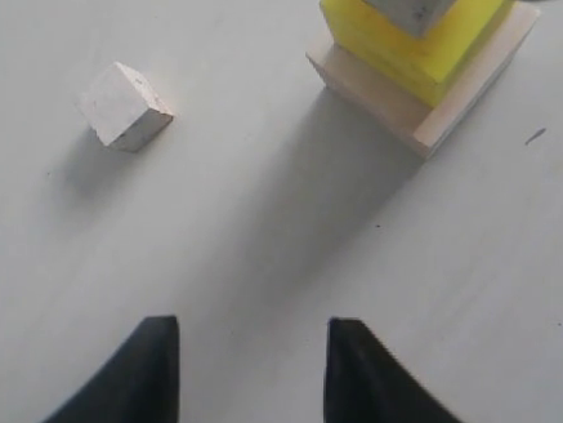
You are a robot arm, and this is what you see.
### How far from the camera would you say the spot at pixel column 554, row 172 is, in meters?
Close to 0.374 m.

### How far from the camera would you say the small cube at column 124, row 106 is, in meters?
Close to 0.387 m.

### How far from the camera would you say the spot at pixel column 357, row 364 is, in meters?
Close to 0.099 m.

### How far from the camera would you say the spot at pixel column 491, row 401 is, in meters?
Close to 0.381 m.

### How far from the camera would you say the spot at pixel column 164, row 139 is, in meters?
Close to 0.425 m.

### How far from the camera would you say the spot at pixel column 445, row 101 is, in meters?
Close to 0.306 m.

